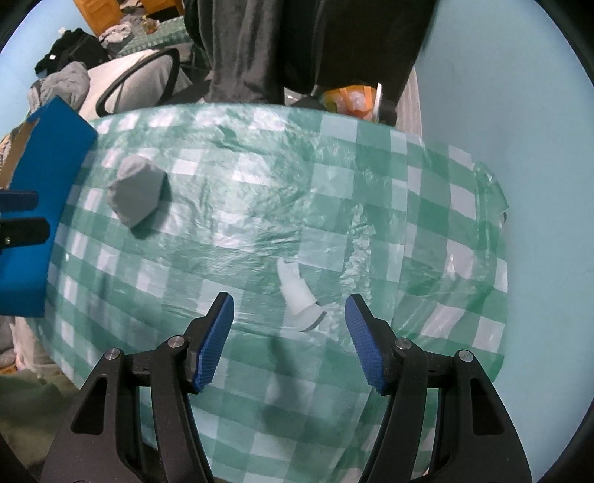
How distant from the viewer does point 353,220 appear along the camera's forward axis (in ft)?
0.584

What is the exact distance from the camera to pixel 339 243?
175 mm

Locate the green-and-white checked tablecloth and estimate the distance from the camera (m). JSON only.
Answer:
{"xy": [334, 167], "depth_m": 0.190}

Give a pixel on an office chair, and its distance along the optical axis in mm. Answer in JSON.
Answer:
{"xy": [137, 82], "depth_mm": 713}

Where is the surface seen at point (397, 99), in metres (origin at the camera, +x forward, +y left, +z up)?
(0.793, -0.487, 0.626)

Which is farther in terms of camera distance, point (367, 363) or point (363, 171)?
point (363, 171)

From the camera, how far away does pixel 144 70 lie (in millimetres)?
715

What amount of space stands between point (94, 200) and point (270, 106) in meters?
0.242

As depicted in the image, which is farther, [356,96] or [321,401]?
[356,96]

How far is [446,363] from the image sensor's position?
0.212ft

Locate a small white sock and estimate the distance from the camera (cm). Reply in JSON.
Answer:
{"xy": [299, 295], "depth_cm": 15.6}

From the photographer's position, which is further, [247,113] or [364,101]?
[364,101]

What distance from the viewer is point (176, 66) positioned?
0.488 m

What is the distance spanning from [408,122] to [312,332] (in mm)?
805

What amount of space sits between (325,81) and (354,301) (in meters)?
0.914

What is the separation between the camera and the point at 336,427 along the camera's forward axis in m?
0.135

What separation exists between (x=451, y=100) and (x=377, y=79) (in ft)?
1.634

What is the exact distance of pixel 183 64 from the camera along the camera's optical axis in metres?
0.993

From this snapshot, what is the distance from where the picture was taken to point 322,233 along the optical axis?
0.178m

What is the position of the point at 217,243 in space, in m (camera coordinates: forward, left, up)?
(0.183, 0.057, -0.002)
